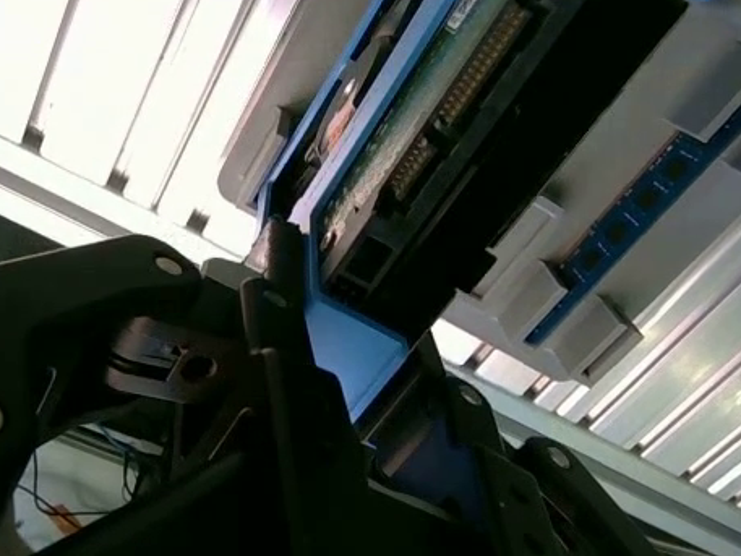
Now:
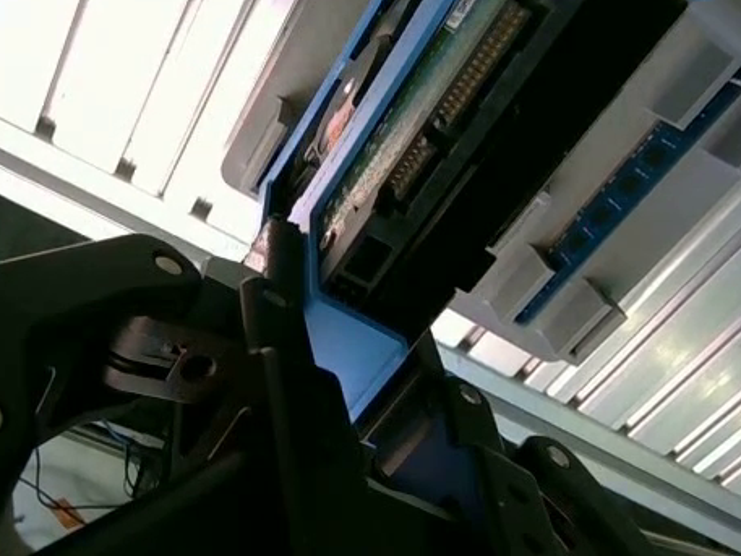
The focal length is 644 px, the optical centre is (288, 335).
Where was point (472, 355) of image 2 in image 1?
[479, 374]
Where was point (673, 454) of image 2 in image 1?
[687, 475]
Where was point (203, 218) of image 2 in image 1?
[199, 231]
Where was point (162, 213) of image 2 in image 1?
[157, 226]
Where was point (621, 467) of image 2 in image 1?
[633, 487]
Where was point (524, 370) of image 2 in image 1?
[533, 388]
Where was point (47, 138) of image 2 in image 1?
[35, 149]
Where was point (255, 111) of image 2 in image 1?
[253, 120]
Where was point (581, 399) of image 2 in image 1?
[592, 418]
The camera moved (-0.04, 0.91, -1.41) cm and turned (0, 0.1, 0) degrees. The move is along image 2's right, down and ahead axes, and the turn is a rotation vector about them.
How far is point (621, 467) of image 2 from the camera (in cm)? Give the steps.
Match in image 1: (633, 487)
Lens distortion: small
Corrected for the turn = (633, 487) rotated by (0, -0.1, 0) degrees = (632, 487)
Shift in y = 487 - 467 = 20 px
Pixels from centre = 487 - 335 = 152 px
Depth = (focal length * move down - pixels from centre * move ahead) / shift = (644 * 0.91 - 152 * (-1.41)) / 20 = (586.04 - (-214.32)) / 20 = 800.36 / 20 = 40.0 cm
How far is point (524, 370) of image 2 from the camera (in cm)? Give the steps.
Match in image 1: (533, 388)
Lens distortion: small
Corrected for the turn = (533, 388) rotated by (0, -0.1, 0) degrees = (532, 388)
Shift in y = 388 - 370 = 18 px
Pixels from centre = 388 - 335 = 53 px
Depth = (focal length * move down - pixels from centre * move ahead) / shift = (644 * 0.91 - 53 * (-1.41)) / 18 = (586.04 - (-74.73)) / 18 = 660.77 / 18 = 36.7 cm
